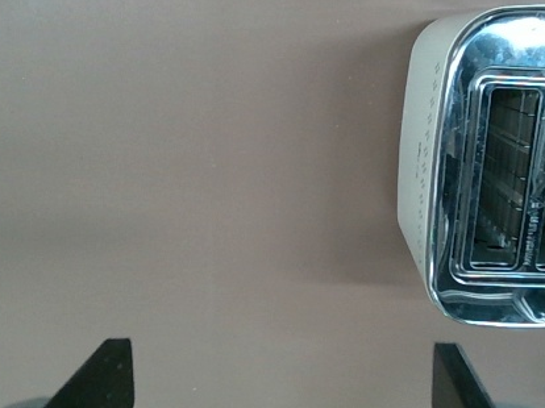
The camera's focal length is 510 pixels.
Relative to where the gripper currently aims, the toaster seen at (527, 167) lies 17 centimeters to the right and 3 centimeters up.
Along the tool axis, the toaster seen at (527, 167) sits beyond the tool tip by 23 centimeters.
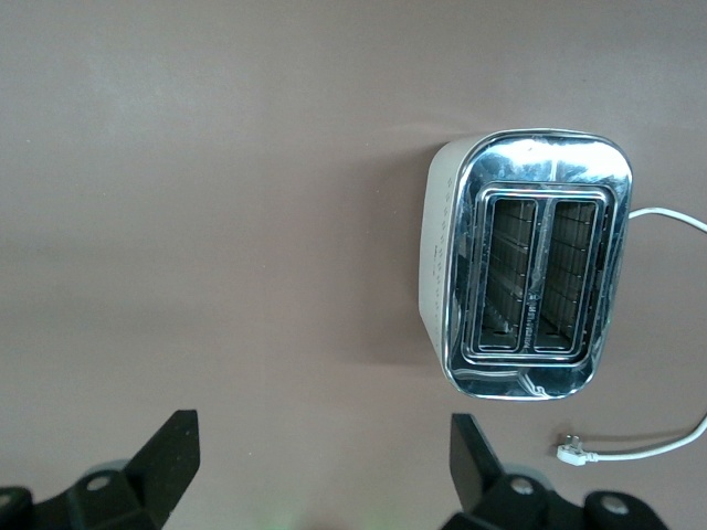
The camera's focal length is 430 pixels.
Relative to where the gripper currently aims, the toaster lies 17 centimeters to the right and 4 centimeters up.
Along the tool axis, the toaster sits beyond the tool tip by 22 centimeters.
